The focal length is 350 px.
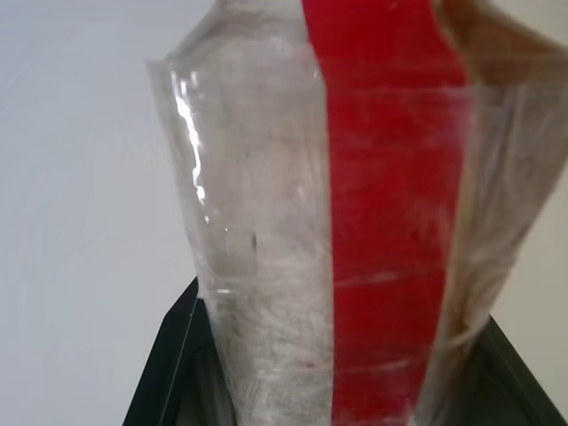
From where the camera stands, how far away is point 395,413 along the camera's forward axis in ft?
0.228

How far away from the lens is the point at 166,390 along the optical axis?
59 mm

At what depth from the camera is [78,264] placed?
0.950ft

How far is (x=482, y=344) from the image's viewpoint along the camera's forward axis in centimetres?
6.9

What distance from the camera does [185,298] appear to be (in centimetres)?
7.6

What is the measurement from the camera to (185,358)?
2.51 inches

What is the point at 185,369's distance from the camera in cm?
6.3

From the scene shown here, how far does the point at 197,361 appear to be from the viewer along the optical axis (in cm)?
6.5
